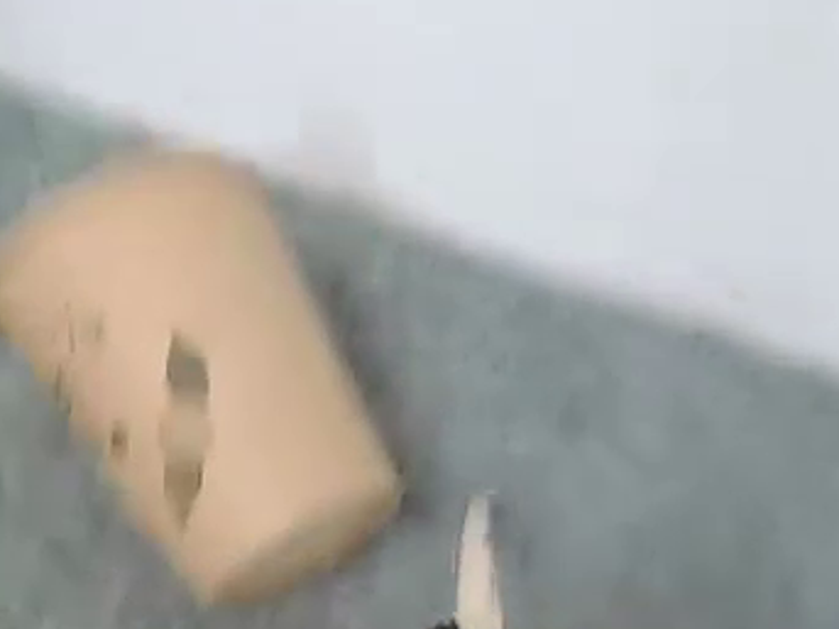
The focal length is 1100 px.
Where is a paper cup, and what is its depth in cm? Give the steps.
Pixel: (150, 294)
Opposite edges: (86, 179), (288, 584)
Apparent span = sqrt((288 - 86)**2 + (584 - 179)**2) = 453 px
Actual span ~ 10.4 cm
Distance from the camera = focal length * actual span / apparent span = 1100 * 10.4 / 453 = 25.3 cm
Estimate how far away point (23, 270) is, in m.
0.241
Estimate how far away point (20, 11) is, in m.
0.338
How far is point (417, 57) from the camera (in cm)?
32.5
